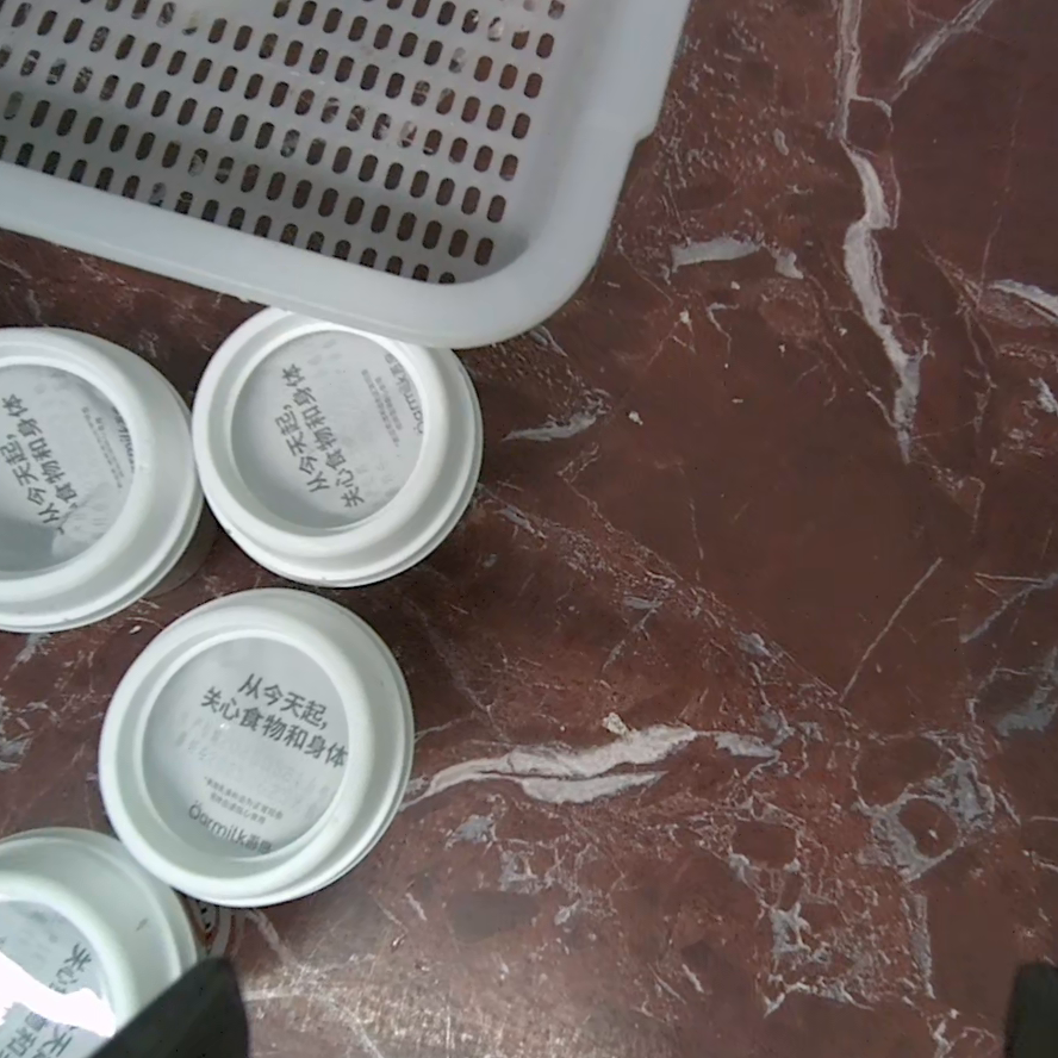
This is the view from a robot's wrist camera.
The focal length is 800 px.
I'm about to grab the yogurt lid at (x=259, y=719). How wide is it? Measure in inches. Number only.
2.7
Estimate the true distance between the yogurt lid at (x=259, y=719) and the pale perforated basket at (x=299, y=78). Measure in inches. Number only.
8.6
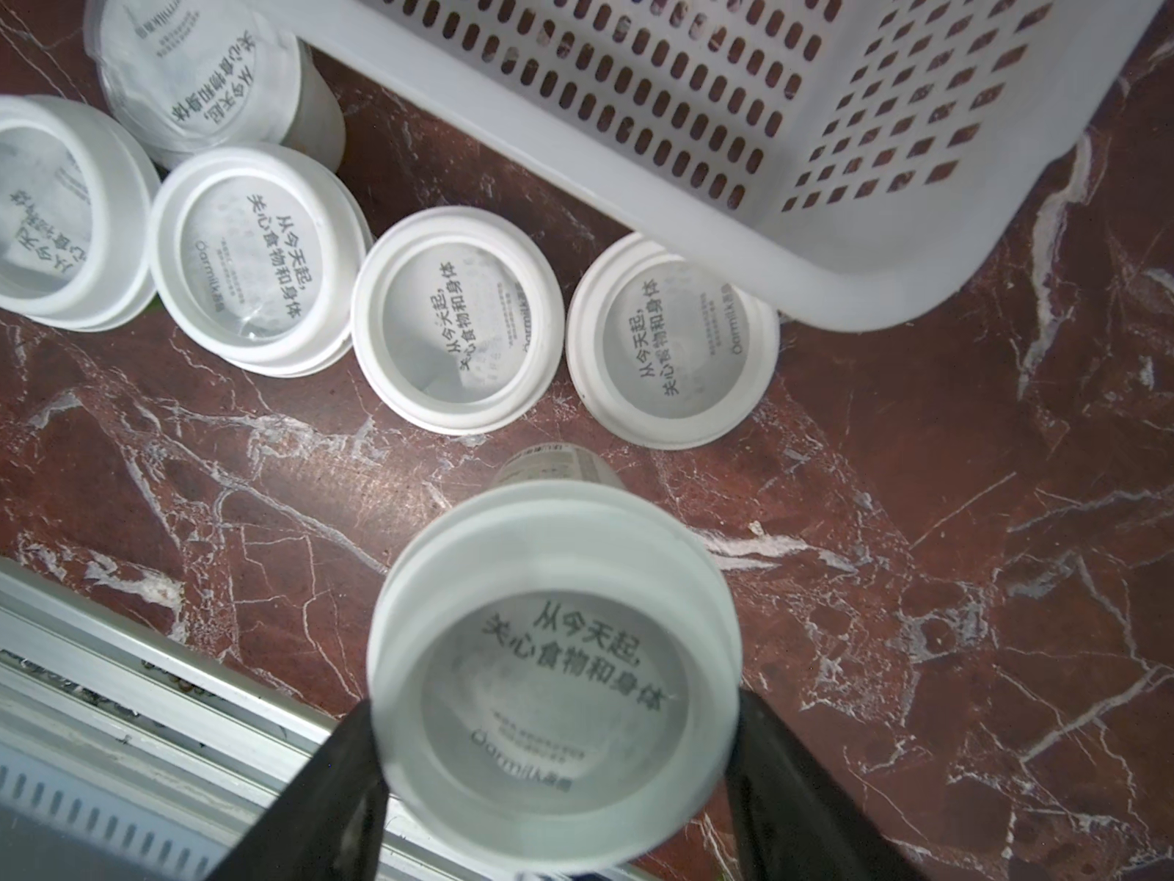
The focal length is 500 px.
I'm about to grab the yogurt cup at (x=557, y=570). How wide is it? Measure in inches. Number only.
2.6
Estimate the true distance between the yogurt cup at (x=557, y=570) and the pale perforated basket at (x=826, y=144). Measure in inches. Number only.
8.2
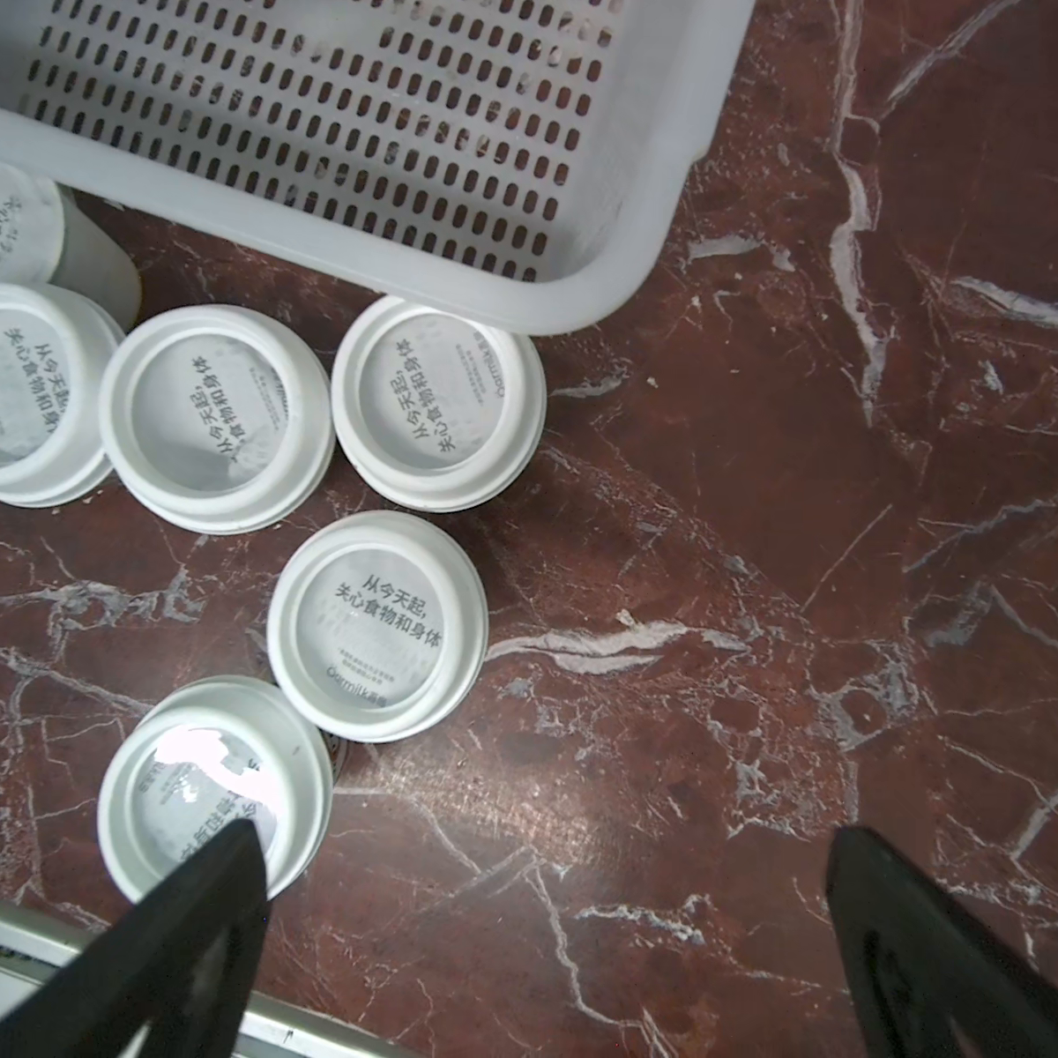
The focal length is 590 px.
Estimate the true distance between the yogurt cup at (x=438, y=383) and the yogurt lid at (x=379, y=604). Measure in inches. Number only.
2.9
